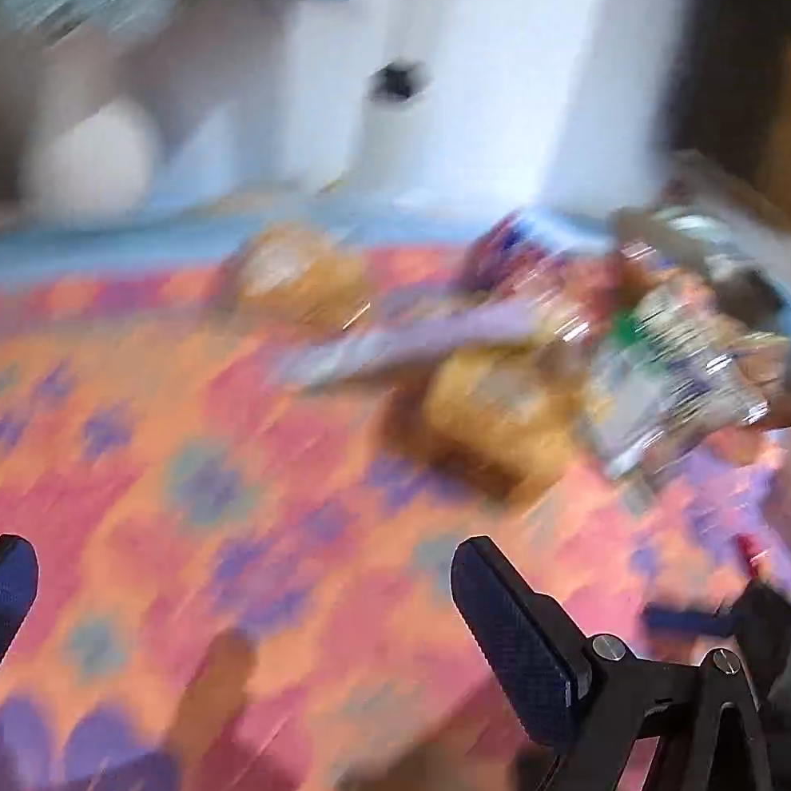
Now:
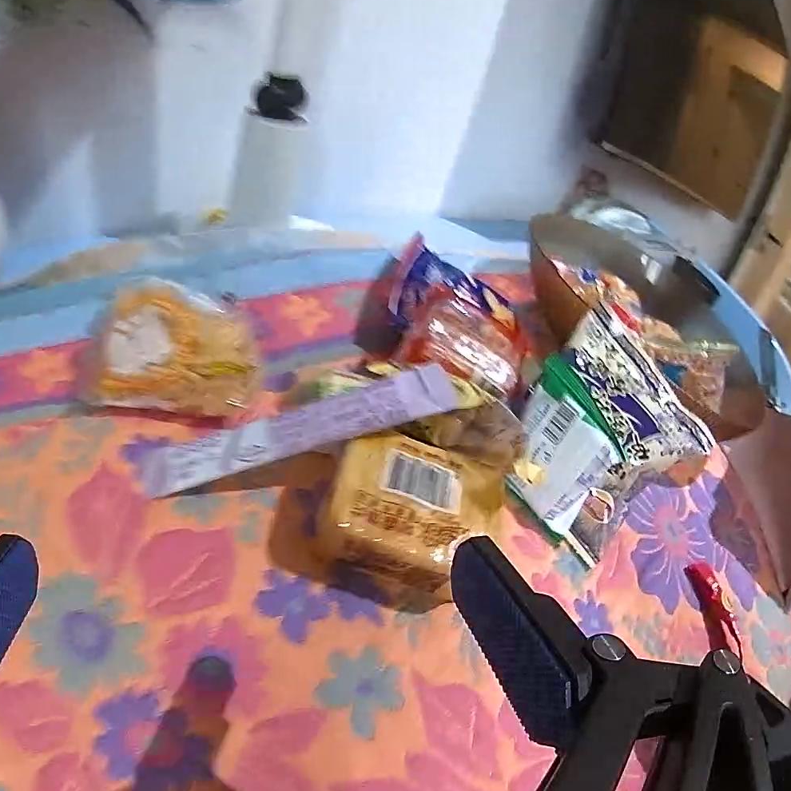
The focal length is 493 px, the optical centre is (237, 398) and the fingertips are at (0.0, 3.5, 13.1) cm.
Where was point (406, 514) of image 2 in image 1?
[489, 422]
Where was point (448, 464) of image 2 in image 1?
[527, 388]
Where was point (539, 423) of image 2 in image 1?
[606, 370]
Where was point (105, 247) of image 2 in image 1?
[237, 196]
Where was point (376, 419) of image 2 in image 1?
[470, 343]
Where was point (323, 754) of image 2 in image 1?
[403, 618]
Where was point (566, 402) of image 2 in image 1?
[630, 355]
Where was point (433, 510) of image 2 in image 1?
[512, 422]
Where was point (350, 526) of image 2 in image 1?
[442, 427]
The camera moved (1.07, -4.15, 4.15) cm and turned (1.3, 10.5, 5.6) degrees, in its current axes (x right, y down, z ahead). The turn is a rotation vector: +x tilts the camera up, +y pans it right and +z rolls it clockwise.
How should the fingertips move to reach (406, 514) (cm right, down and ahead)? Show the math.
Match in image 1: (489, 422)
Lens distortion: too large to triangulate
Depth ≈ 17.8 cm
Right of the camera ≈ 6.5 cm
Down from the camera ≈ 4.4 cm
From the fingertips = (right, down, depth) − fingertips = (6.5, 4.4, 17.8) − (0.0, 3.5, 13.1) = (6.5, 0.9, 4.7) cm
Between the fingers? no
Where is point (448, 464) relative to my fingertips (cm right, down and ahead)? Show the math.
Match in image 1: (527, 388)
Lens distortion: too large to triangulate
Depth ≈ 19.4 cm
Right of the camera ≈ 9.0 cm
Down from the camera ≈ 2.8 cm
From the fingertips = (right, down, depth) − fingertips = (9.0, 2.8, 19.4) − (0.0, 3.5, 13.1) = (9.0, -0.7, 6.3) cm
Between the fingers? no
